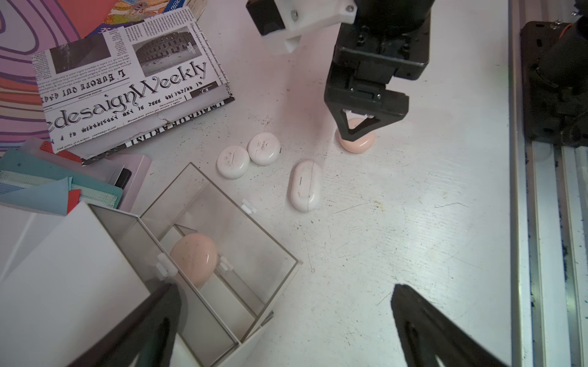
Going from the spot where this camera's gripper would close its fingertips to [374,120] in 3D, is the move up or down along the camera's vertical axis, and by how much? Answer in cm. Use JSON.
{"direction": "up", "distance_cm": 10.4}

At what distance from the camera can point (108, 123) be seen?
0.294 metres

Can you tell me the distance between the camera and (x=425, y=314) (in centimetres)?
7.7

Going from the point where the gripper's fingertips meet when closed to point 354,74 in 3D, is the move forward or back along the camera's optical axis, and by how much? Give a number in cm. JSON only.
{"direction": "forward", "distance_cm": 7.6}

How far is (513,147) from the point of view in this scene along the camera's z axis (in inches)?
10.48

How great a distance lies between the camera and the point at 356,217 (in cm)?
26.6

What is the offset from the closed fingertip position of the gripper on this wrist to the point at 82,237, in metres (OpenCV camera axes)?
(-0.154, -0.011, 0.054)

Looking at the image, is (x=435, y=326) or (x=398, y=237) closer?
(x=435, y=326)

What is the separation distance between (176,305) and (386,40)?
0.657 feet

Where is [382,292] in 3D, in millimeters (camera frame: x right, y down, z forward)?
(99, 120, 232)

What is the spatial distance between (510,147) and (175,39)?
0.525 metres

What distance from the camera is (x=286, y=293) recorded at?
0.810 feet

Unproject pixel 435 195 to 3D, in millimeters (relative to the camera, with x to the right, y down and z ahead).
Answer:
(178, 18, 261)

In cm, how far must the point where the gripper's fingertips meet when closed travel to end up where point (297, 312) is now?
17.1

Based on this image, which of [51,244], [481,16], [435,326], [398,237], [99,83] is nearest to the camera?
[435,326]

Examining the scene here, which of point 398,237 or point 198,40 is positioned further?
point 198,40

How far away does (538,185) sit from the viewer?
24.6 centimetres

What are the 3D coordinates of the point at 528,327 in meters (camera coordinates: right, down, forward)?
(0.231, 0.137, 0.203)

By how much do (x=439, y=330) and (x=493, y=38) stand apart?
1.498 ft

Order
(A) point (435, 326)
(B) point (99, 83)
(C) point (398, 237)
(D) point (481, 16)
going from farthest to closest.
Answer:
1. (D) point (481, 16)
2. (B) point (99, 83)
3. (C) point (398, 237)
4. (A) point (435, 326)

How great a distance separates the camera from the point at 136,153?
1.165 ft

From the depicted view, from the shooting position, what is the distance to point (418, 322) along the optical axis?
7.9cm

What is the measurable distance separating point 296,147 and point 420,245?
201 millimetres

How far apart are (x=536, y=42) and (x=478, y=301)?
368 millimetres

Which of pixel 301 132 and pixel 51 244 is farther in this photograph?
pixel 301 132

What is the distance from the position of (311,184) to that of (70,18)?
1.801ft

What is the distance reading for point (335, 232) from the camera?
263 millimetres
